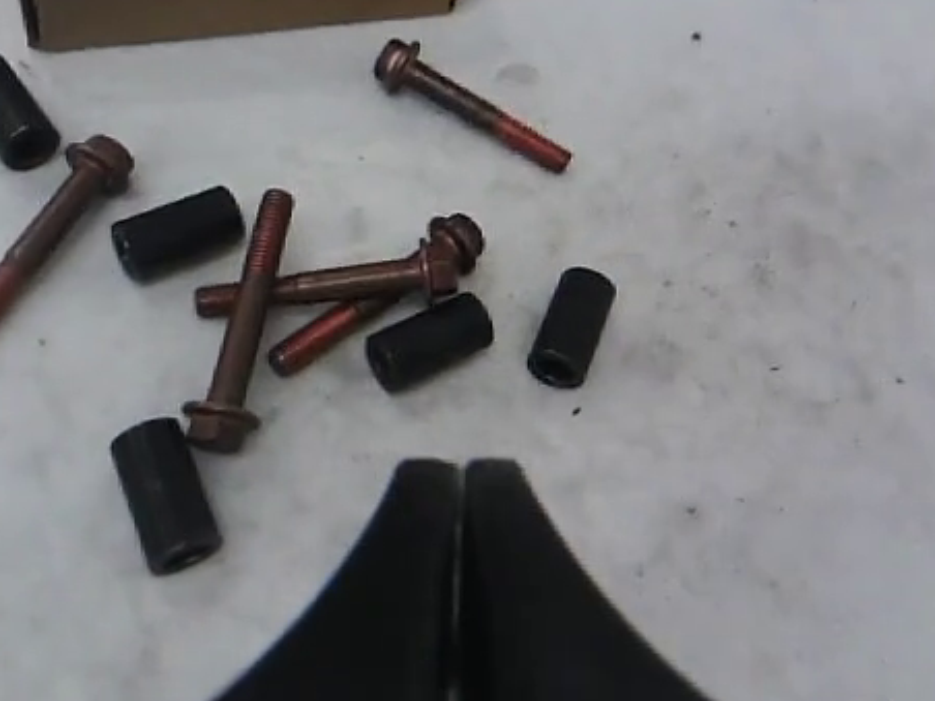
| sleeve pixel | (162, 495) |
| pixel of the lone bolt | (470, 104) |
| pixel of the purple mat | Not in view |
